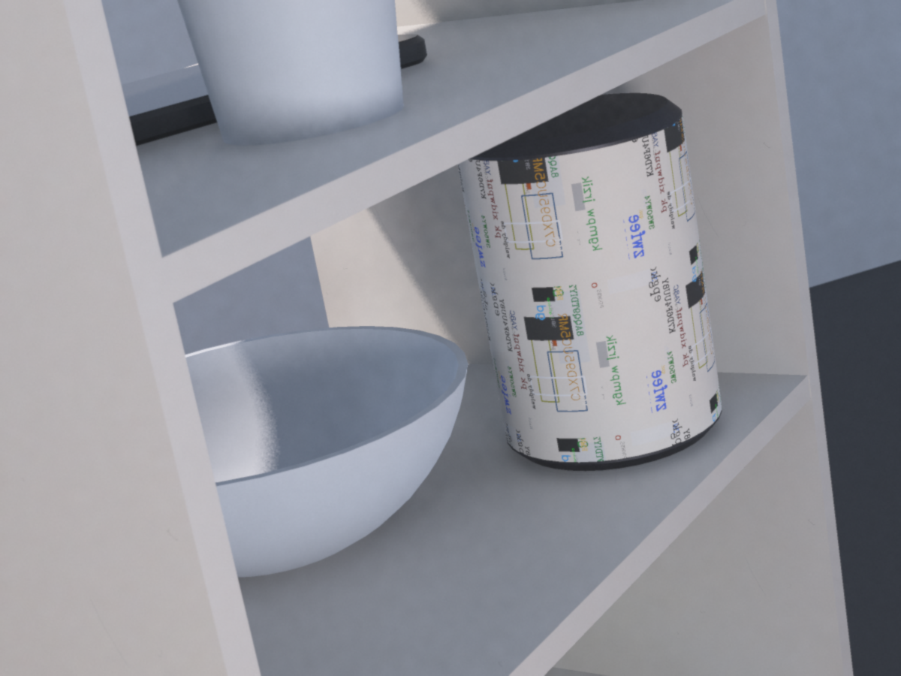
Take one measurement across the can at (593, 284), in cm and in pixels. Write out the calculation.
Physical size: about 7.2 cm
Edges: (482, 304), (702, 265)
Size in pixels = sqrt((702 - 482)^2 + (304 - 265)^2) = 223 px
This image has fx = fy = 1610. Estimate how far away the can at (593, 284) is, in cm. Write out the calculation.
Depth = focal length * physical size / size in pixels = 1610 * 7.2 / 223 = 52.0 cm
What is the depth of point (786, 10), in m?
4.206
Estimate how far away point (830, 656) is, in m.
0.606
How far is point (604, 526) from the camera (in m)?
0.480
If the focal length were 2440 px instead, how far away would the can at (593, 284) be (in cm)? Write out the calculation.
Depth = focal length * physical size / size in pixels = 2440 * 7.2 / 223 = 78.8 cm
